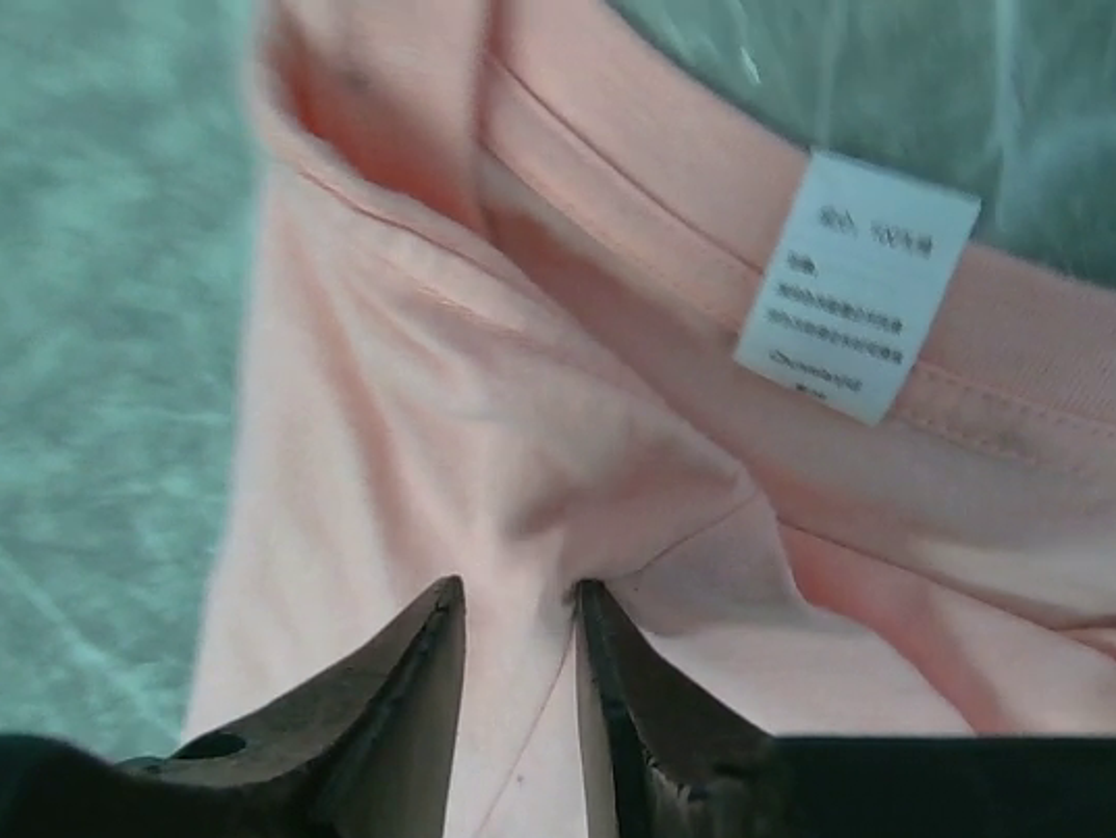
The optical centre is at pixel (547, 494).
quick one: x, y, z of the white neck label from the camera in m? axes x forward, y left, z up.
0.121, -0.046, 0.033
